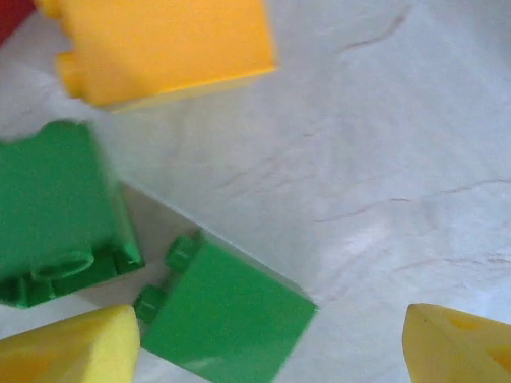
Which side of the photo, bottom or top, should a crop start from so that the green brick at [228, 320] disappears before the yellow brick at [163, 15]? Bottom
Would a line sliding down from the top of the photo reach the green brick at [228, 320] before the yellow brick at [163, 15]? No
